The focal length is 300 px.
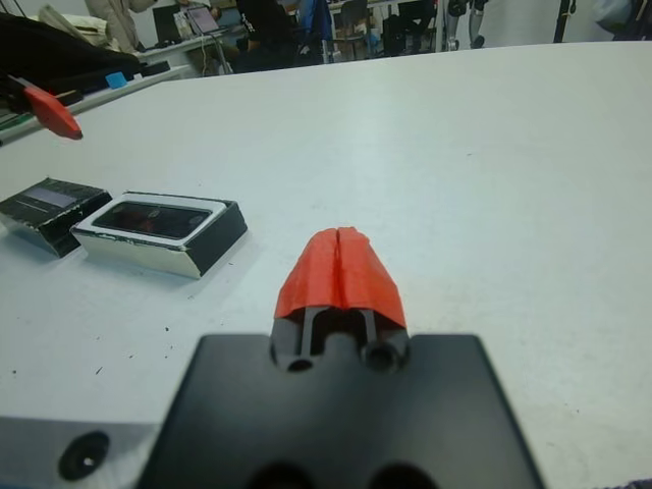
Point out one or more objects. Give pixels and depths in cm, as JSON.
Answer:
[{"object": "box", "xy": [161, 232], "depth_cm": 17.7}]

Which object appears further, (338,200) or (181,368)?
(338,200)

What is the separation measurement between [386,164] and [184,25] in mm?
2419

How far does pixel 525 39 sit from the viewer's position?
7.056ft

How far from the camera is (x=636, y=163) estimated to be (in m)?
0.192

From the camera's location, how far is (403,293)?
0.463ft

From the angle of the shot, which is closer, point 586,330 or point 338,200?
point 586,330

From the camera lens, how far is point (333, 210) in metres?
0.205

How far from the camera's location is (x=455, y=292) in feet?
0.450

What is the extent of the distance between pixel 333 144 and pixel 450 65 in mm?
293

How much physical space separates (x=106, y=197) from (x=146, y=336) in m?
0.145

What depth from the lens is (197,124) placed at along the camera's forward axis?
16.45 inches

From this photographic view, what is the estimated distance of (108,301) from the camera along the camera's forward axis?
0.558 feet

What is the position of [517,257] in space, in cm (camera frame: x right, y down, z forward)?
(8.8, -0.3, 14.8)

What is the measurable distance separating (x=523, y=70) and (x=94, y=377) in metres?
0.511

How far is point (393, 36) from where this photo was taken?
7.935 feet

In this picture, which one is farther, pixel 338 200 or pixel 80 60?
pixel 80 60

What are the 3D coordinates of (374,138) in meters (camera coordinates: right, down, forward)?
(0.036, -0.119, 0.287)
